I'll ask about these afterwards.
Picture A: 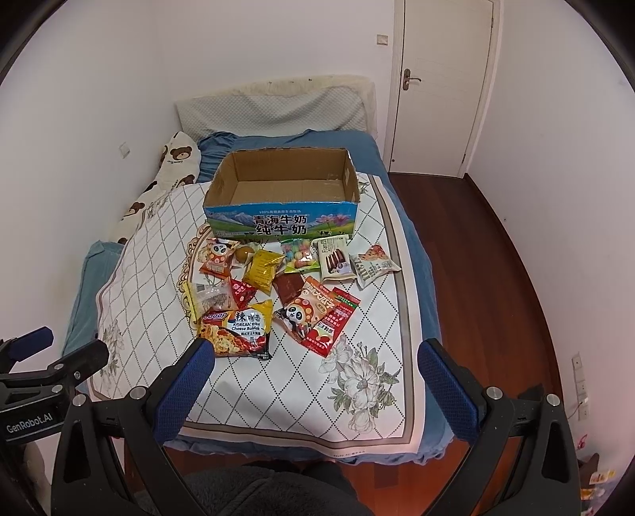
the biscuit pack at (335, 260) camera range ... 0.529 meters
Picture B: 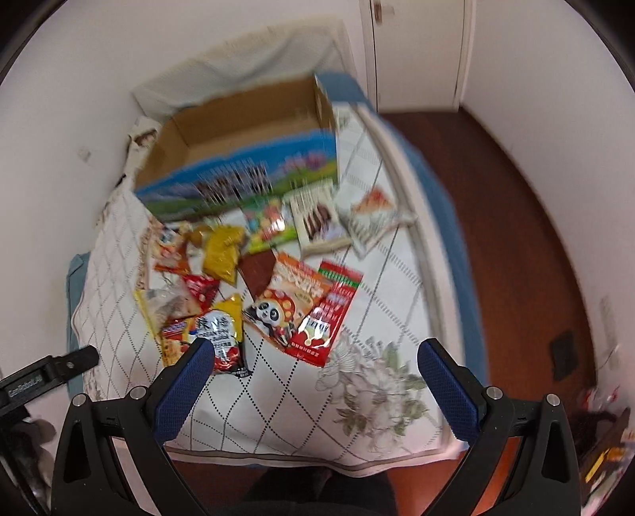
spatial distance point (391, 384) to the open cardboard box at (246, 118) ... 0.609 meters
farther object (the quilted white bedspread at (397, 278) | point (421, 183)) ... point (421, 183)
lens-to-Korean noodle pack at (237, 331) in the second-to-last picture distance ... 0.425 meters
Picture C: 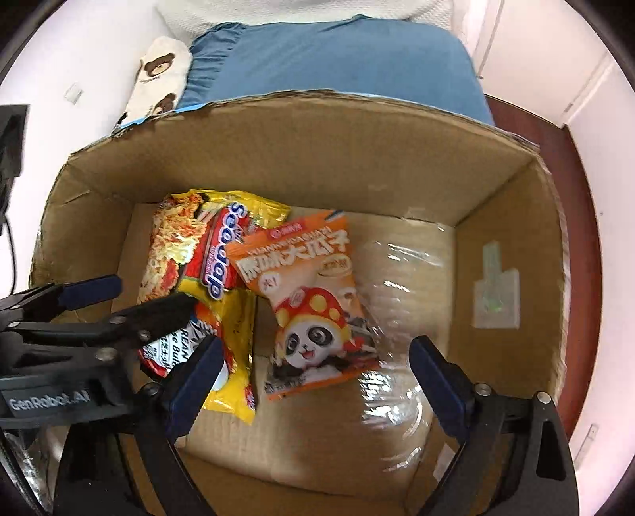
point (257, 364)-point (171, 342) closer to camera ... point (171, 342)
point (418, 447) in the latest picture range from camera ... 0.139 meters
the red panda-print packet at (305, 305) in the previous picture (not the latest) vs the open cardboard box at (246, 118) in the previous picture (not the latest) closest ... the red panda-print packet
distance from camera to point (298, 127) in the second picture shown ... 0.501 meters
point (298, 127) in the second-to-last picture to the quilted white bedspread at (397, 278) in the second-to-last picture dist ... 0.413 meters
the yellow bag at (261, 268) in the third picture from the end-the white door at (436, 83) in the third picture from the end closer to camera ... the yellow bag
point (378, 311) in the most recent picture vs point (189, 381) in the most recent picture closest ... point (189, 381) in the most recent picture
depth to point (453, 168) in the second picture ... 1.428 meters
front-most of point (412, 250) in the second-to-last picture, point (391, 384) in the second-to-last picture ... point (391, 384) in the second-to-last picture
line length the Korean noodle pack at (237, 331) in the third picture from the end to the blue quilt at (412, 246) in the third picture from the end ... 0.436 meters
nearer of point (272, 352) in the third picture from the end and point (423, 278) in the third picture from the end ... point (272, 352) in the third picture from the end
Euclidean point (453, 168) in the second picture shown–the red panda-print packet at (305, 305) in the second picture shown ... 1.680 meters
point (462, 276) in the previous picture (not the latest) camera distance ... 0.327 meters
